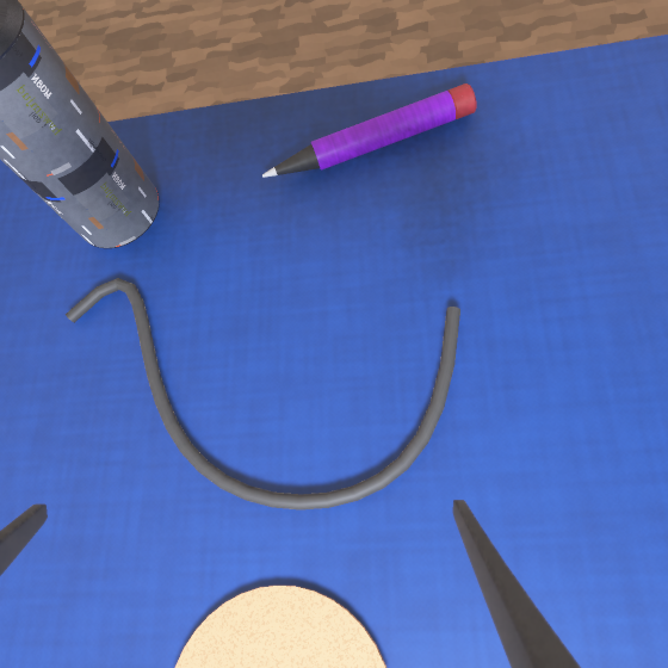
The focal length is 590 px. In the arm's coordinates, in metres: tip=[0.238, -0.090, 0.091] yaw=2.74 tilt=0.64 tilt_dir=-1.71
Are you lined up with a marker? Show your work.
Marker: at (381, 131)
Going straight down, the gripper lands at: (330, 542)
Offset right in the image ~ 0.034 m
Offset up in the image ~ 0.217 m
Image right, in the arm's axes = (cos(yaw), sin(yaw)) = (cos(2.74), sin(2.74)) = (-0.920, 0.391)
Image up, in the arm's axes = (-sin(yaw), cos(yaw)) = (-0.391, -0.920)
Move = offset right * image right + offset up * image up = 0.034 * (-0.920, 0.391) + 0.217 * (-0.391, -0.920) = (-0.116, -0.186) m
Target = tip + move = (0.238, -0.090) + (-0.116, -0.186) = (0.122, -0.276) m
Distance to move = sqrt((-0.116)**2 + (-0.186)**2) = 0.219 m
Lined up (within 0.02 m)? 0.219 >= 0.02, so no
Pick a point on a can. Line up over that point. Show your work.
Can: at (66, 141)
Going straight down, the gripper lands at: (330, 542)
Offset right in the image ~ -0.110 m
Offset up in the image ~ 0.175 m
Image right, in the arm's axes = (cos(yaw), sin(yaw)) = (cos(2.74), sin(2.74)) = (-0.920, 0.391)
Image up, in the arm's axes = (-sin(yaw), cos(yaw)) = (-0.391, -0.920)
Move = offset right * image right + offset up * image up = -0.110 * (-0.920, 0.391) + 0.175 * (-0.391, -0.920) = (0.033, -0.204) m
Target = tip + move = (0.238, -0.090) + (0.033, -0.204) = (0.271, -0.294) m
Distance to move = sqrt(0.033**2 + (-0.204)**2) = 0.207 m
Lined up already (within 0.02 m)? 0.207 >= 0.02, so no
